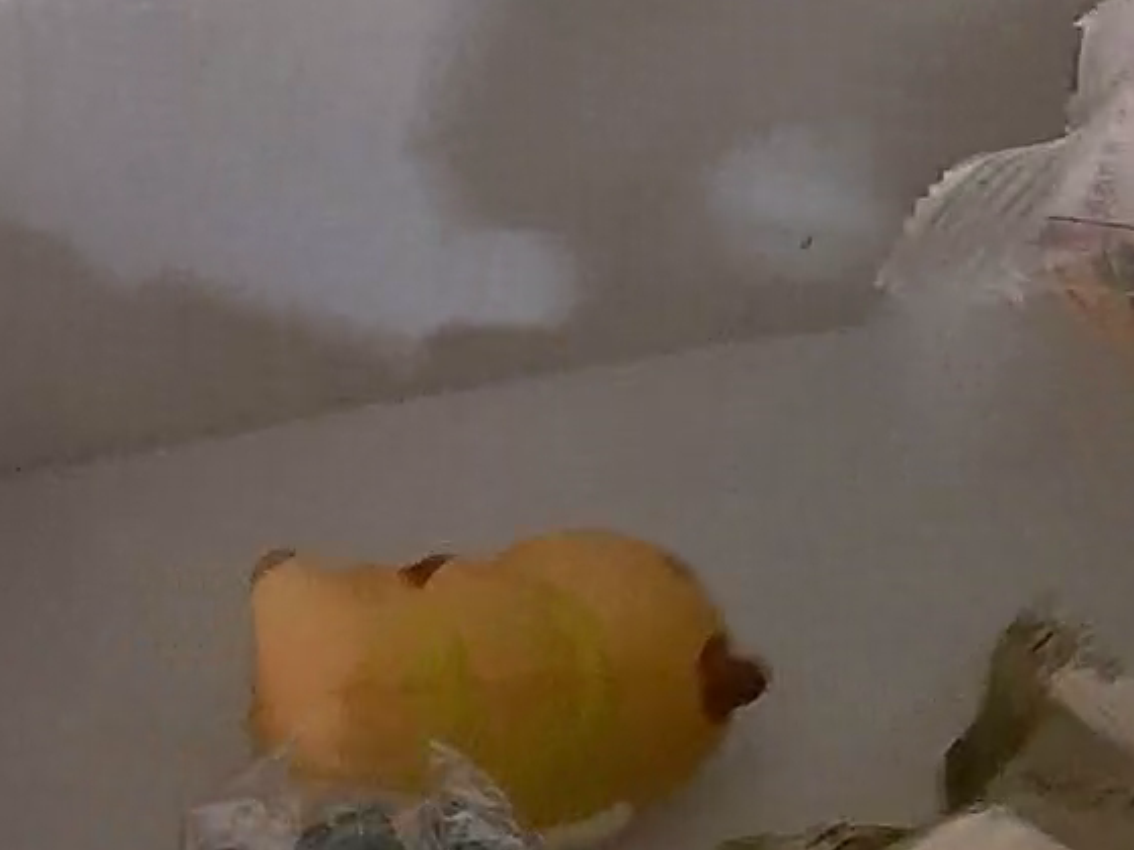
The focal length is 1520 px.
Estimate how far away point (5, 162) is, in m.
0.216
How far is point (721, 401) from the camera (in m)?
0.278
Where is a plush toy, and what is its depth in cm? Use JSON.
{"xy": [570, 660], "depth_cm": 21.1}
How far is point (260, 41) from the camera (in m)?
0.205
